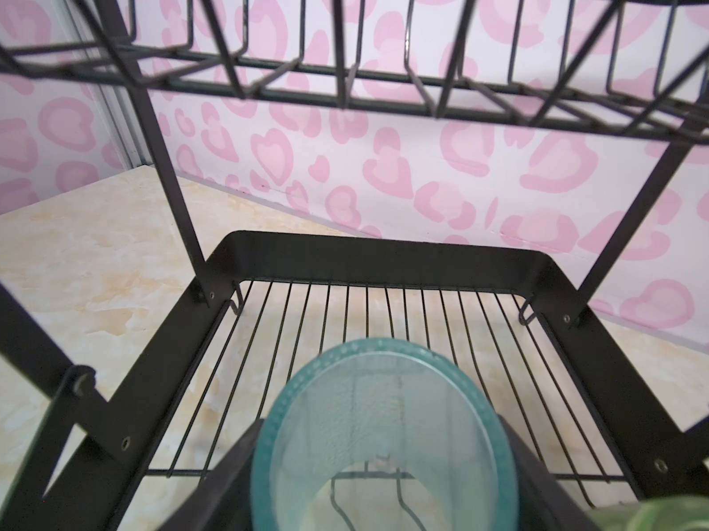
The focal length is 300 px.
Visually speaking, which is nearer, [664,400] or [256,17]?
[664,400]

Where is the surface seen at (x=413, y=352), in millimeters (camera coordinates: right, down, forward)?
(17, 22, 81)

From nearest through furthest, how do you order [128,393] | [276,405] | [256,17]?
[276,405]
[128,393]
[256,17]

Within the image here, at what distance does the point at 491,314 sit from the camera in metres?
0.279

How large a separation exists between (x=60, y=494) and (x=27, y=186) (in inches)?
20.98

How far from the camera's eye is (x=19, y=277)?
12.28 inches

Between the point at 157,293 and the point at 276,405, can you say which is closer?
the point at 276,405

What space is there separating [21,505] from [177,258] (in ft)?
0.881

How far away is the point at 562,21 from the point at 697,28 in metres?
0.089

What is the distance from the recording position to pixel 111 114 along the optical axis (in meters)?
0.509

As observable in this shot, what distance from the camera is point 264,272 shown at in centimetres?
27.5

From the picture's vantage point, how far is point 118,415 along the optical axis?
5.88 inches

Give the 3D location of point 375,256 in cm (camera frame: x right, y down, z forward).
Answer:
(1.9, -0.7, 26.6)

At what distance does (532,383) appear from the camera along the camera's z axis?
0.230 m

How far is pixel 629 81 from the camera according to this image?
230mm

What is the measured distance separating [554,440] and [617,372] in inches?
2.38

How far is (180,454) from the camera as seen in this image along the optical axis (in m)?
0.192
